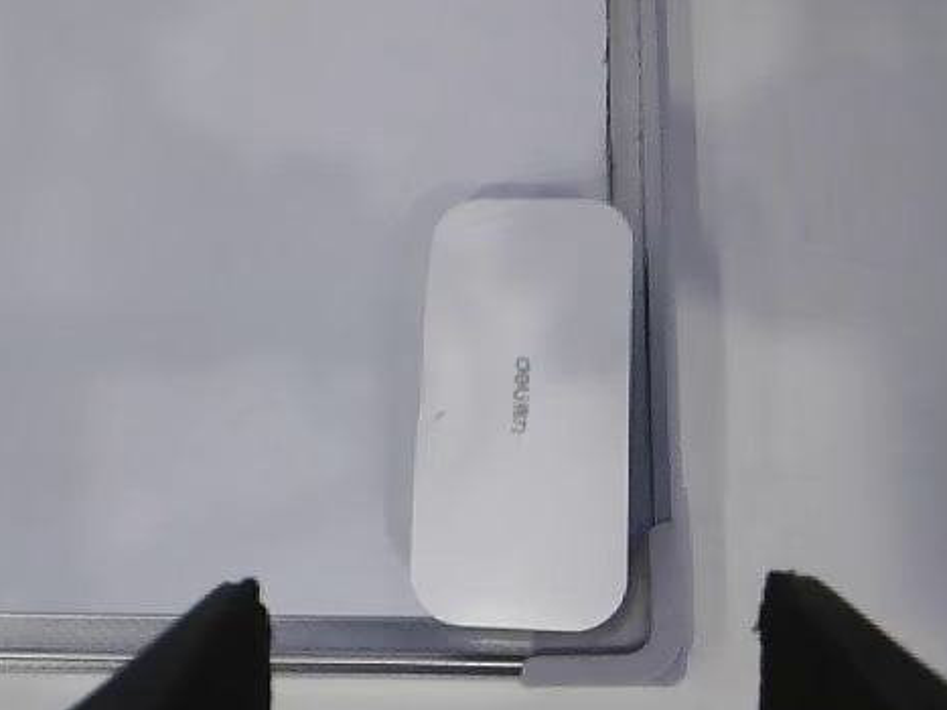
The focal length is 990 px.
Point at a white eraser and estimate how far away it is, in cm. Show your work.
Location: (524, 408)
Endpoints: (420, 412), (627, 416)
Size in pixels = sqrt((627 - 420)^2 + (416 - 412)^2) = 207 px
Real size ≈ 6.1 cm
Depth = focal length * real size / size in pixels = 990 * 6.1 / 207 = 29.2 cm
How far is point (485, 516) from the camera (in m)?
0.28
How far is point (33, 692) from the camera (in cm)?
31.3
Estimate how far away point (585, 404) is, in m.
0.29
